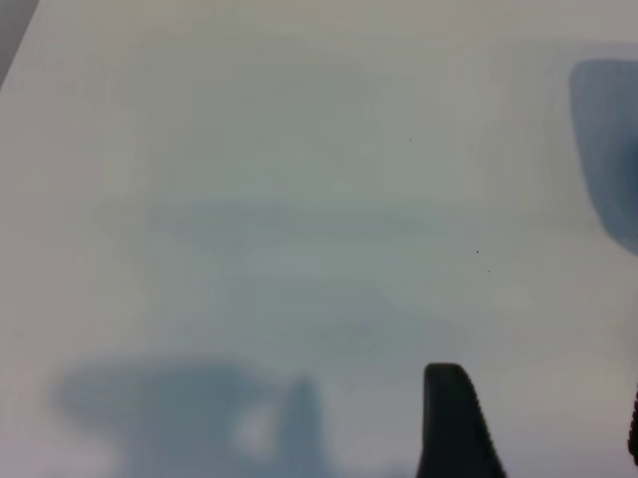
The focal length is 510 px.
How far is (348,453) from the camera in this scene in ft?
0.763

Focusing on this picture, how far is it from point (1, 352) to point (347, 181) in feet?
0.636

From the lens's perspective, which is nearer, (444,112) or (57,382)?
(57,382)

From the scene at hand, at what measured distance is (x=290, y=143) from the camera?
1.018ft

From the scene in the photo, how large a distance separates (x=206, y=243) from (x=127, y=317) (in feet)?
0.176

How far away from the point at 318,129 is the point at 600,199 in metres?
0.173

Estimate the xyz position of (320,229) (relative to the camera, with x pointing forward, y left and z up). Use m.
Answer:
(0.284, 0.003, -0.002)

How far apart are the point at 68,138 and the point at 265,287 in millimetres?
149

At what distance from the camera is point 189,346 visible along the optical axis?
0.250 meters

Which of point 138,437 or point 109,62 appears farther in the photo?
point 109,62

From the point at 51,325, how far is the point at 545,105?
31.7cm

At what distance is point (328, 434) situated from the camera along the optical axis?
0.236m

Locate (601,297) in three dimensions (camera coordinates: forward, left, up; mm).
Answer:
(277, -148, -38)

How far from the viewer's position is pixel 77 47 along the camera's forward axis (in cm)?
33.5

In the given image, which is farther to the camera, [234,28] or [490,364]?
[234,28]

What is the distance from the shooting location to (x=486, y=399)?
0.811 feet

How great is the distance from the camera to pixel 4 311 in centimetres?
25.3

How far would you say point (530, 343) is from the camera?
0.262m

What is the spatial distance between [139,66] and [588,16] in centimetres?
32.2

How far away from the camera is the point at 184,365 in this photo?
246mm

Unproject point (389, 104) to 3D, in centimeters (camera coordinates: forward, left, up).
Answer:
(33.0, -4.1, 7.8)
